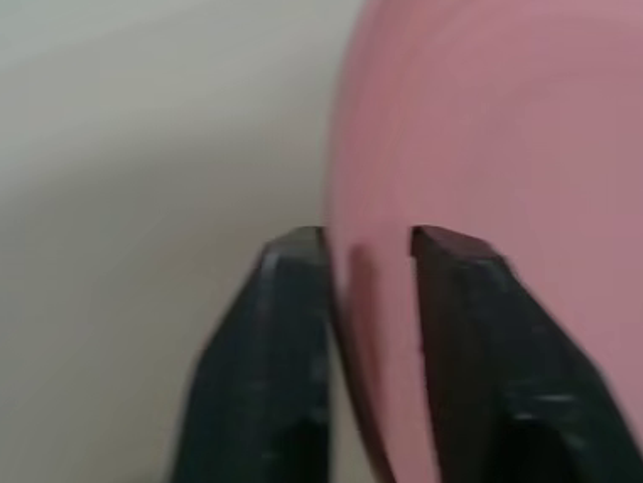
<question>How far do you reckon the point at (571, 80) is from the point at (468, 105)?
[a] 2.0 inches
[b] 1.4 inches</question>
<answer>b</answer>
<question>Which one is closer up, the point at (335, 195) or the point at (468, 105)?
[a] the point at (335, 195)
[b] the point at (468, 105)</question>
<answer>a</answer>
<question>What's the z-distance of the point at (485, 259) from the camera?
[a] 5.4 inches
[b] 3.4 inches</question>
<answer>b</answer>
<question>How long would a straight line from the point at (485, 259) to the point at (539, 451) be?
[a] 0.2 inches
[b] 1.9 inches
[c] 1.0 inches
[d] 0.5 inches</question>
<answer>c</answer>
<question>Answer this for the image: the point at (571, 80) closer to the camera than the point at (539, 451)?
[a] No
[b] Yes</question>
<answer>a</answer>
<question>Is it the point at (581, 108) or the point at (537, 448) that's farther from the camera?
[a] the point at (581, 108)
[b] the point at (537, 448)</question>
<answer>a</answer>
